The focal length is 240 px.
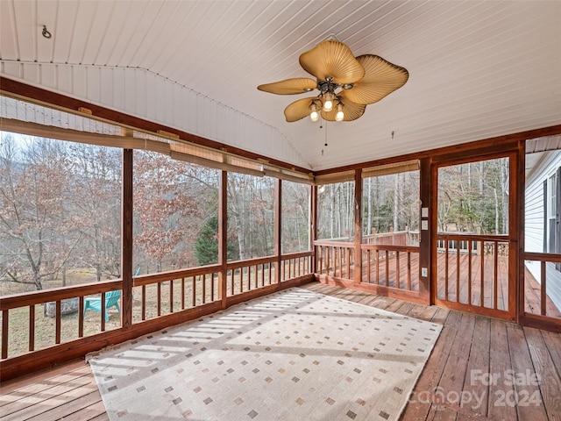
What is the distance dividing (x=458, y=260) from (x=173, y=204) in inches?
176

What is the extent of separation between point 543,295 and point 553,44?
2.73 metres

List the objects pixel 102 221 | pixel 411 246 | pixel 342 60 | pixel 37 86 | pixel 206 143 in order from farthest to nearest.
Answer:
pixel 411 246 → pixel 206 143 → pixel 102 221 → pixel 37 86 → pixel 342 60

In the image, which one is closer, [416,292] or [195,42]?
[195,42]

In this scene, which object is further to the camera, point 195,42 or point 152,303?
point 152,303

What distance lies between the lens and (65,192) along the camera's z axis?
95.2 inches

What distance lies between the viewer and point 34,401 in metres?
1.75

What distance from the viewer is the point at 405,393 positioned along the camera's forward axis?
182cm

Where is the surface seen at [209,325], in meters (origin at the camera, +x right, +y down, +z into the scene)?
(-0.88, 1.44, 2.98)

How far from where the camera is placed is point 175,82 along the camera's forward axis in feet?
9.34

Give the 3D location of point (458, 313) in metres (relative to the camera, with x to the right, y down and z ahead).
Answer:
(2.56, 1.48, 3.41)

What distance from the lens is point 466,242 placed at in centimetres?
358

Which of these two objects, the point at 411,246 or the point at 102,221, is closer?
the point at 102,221

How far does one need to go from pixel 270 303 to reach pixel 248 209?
213cm

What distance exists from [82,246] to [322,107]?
9.32ft

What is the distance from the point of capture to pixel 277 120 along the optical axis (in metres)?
3.88

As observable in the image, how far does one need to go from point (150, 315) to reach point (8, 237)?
65.0 inches

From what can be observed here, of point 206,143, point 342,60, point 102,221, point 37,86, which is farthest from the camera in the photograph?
point 206,143

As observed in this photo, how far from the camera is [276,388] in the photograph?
6.18 ft

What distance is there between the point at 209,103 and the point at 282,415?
3453 mm

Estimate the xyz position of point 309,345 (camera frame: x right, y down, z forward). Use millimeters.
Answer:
(313, 1432, 2529)

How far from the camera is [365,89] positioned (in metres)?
1.82

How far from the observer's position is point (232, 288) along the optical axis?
12.1ft
